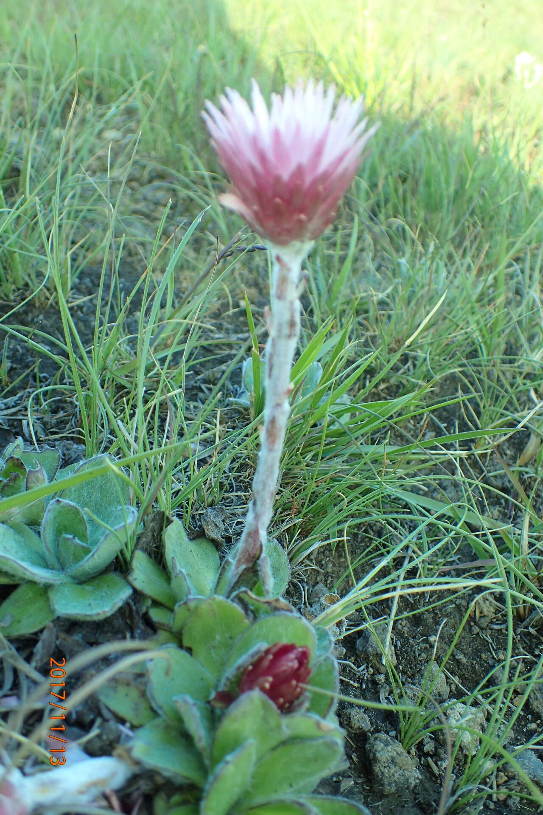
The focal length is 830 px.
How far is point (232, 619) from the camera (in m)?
0.177
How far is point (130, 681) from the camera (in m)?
0.171
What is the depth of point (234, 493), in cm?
23.2
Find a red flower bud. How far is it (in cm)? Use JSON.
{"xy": [278, 674], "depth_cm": 16.1}
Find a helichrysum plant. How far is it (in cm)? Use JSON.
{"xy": [288, 218], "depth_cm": 14.6}
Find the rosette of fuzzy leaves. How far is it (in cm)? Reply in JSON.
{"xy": [198, 575], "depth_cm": 19.8}
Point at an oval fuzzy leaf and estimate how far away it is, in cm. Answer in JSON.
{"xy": [293, 768], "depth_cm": 16.1}
